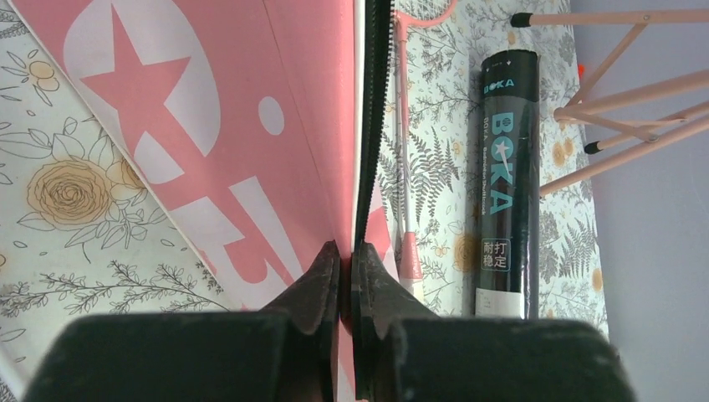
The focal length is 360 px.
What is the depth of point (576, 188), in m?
0.597
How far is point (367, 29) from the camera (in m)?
0.102
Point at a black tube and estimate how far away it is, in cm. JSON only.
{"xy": [506, 297], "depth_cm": 37.3}
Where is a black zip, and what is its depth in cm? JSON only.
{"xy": [370, 133], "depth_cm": 11.6}
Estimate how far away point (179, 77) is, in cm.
19.4
